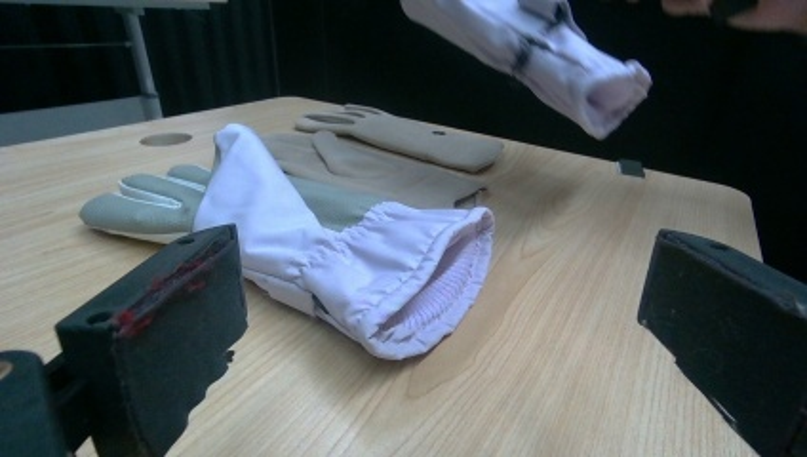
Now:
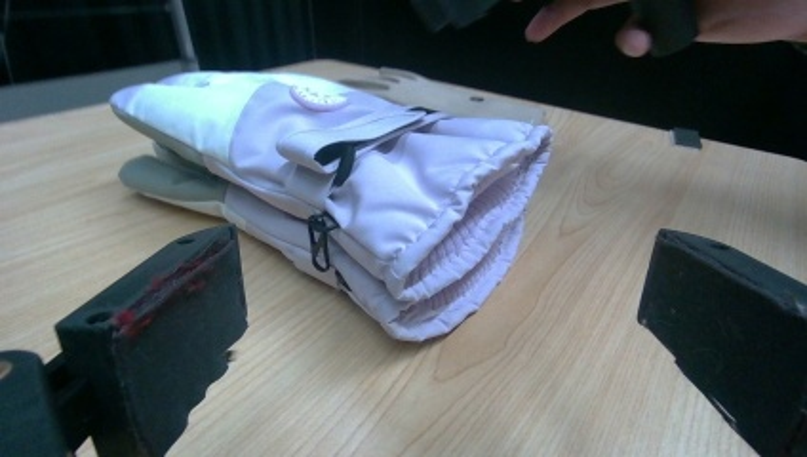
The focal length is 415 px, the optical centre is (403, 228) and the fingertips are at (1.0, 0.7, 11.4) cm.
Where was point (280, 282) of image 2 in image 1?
[252, 308]
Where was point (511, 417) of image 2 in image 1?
[482, 429]
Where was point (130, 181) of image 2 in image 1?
[90, 218]
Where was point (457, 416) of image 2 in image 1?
[431, 430]
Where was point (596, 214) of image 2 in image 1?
[554, 237]
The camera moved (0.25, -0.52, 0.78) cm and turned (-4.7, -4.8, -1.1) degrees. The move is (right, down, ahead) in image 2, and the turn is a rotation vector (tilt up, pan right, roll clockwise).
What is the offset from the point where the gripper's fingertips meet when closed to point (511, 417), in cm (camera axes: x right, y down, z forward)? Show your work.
In image 1: (482, 429)
Lens distortion: small
Corrected for the turn = (482, 429) rotated by (4.7, 4.8, 1.1) degrees = (512, 394)
Disparity in y = 394 - 417 = -23 px
Pixels from centre = 394 - 228 = 166 px
Depth = (focal length * move down - pixels from centre * move ahead) / disparity = (415 * (-0.52) - 166 * 0.78) / (-23) = (-215.8 - 129.48) / (-23) = -345.28 / (-23) = 15.0 cm
Right of the camera = (x - centre x) * depth / focal length = (511 - 403) * 15.0 / 415 = 3.9 cm
Down from the camera = (y - centre y) * depth / focal length = (417 - 228) * 15.0 / 415 = 6.8 cm
From the fingertips = (right, down, depth) - fingertips = (3.9, 6.8, 15.0) - (1.0, 0.7, 11.4) = (2.9, 6.1, 3.6) cm
Between the fingers? no
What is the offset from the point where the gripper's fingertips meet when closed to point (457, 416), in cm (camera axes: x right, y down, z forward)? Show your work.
In image 1: (431, 430)
Lens distortion: small
Corrected for the turn = (431, 430) rotated by (4.7, 4.8, 1.1) degrees = (461, 392)
Disparity in y = 392 - 416 = -24 px
Pixels from centre = 392 - 228 = 164 px
Depth = (focal length * move down - pixels from centre * move ahead) / disparity = (415 * (-0.52) - 164 * 0.78) / (-24) = (-215.8 - 127.92) / (-24) = -343.72 / (-24) = 14.3 cm
Right of the camera = (x - centre x) * depth / focal length = (457 - 403) * 14.3 / 415 = 1.9 cm
Down from the camera = (y - centre y) * depth / focal length = (416 - 228) * 14.3 / 415 = 6.5 cm
From the fingertips = (right, down, depth) - fingertips = (1.9, 6.5, 14.3) - (1.0, 0.7, 11.4) = (0.9, 5.8, 2.9) cm
Between the fingers? no
